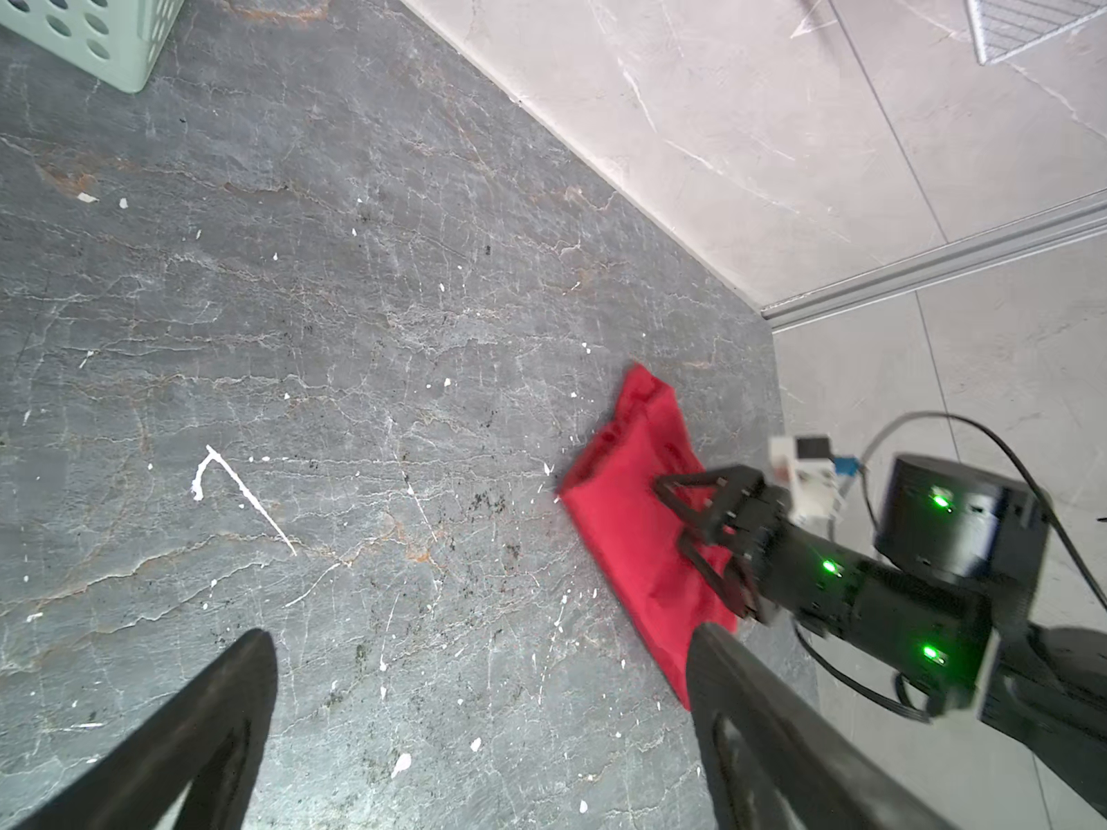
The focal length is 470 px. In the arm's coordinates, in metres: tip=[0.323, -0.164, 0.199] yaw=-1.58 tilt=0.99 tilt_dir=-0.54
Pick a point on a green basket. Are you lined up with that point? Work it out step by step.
Green basket: pixel (108, 36)
Going straight down, the gripper lands at: (253, 613)
Offset right in the picture ≈ -0.108 m
Offset up in the picture ≈ 0.235 m
Picture right, in the arm's axes = (cos(yaw), sin(yaw)) = (cos(-1.58), sin(-1.58)) = (-0.009, -1.000)
Picture up, in the arm's axes = (-sin(yaw), cos(yaw)) = (1.000, -0.009)
Move = offset right × picture right + offset up × picture up = -0.108 × (-0.009, -1.000) + 0.235 × (1.000, -0.009) = (0.236, 0.106) m
Target = tip + move = (0.323, -0.164) + (0.236, 0.106) = (0.559, -0.058) m
Distance to move = √(0.236² + 0.106²) = 0.259 m
Lined up (within 0.02 m)? 0.259 ≥ 0.02, so no
